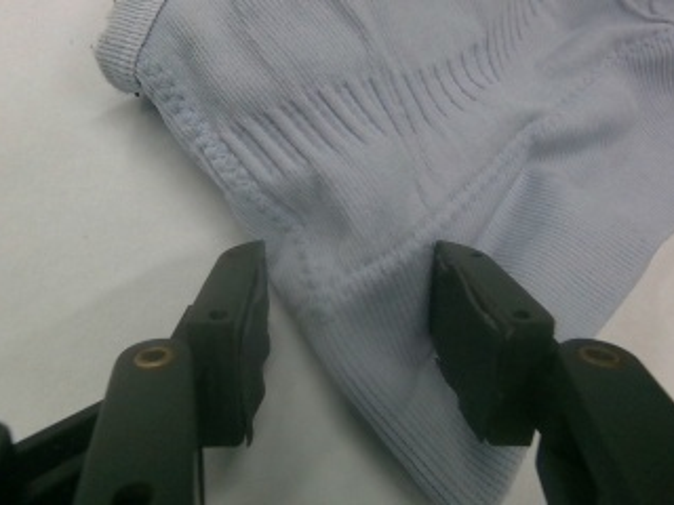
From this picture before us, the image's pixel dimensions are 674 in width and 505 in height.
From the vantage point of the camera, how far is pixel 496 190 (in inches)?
4.75

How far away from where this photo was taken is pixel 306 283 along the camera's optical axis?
0.306 feet

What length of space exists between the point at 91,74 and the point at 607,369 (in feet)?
0.459

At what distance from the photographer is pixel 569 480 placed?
6.5cm

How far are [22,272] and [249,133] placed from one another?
0.204ft

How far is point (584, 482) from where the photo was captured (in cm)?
6.4

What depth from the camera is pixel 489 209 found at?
0.118 m

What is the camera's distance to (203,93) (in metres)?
0.096

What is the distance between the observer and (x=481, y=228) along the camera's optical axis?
0.114 metres

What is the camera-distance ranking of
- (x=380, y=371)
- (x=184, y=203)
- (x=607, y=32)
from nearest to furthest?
1. (x=380, y=371)
2. (x=184, y=203)
3. (x=607, y=32)

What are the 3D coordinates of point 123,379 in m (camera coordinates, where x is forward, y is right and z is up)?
(0.061, -0.029, -0.017)

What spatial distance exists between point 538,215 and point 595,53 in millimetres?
79

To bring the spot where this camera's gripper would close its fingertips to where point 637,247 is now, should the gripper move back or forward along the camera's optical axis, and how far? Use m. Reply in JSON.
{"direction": "forward", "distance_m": 0.019}

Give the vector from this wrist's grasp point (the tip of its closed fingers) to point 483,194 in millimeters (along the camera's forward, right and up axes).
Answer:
(3, 35, 22)

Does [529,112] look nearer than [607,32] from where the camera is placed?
Yes

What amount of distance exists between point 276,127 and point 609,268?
0.094m

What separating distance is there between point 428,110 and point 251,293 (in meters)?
0.073

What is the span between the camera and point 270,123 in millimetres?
99

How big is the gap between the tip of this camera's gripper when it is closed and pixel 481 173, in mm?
45

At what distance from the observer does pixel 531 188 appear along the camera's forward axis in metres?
0.128

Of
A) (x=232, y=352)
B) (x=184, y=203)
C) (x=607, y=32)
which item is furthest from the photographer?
(x=607, y=32)

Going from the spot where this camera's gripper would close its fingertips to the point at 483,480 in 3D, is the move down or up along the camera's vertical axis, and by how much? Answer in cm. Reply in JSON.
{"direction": "down", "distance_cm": 3.7}

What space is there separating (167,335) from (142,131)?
0.190 ft

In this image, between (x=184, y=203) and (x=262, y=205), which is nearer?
(x=262, y=205)

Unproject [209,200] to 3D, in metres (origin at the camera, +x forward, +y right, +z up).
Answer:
(0.120, -0.034, 0.014)

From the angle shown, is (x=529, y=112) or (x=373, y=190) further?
(x=529, y=112)

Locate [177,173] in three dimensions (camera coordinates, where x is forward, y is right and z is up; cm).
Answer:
(12.0, -4.3, 2.1)
